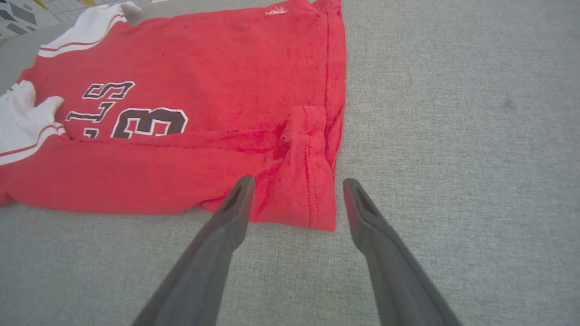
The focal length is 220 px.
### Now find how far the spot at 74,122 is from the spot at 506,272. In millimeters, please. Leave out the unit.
399

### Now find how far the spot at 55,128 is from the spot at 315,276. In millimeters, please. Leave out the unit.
292

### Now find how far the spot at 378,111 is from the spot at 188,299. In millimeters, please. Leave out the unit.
176

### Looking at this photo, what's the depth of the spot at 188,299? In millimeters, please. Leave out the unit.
55

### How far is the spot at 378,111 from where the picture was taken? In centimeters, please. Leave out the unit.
18.1

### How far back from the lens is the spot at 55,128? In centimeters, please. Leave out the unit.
22.0

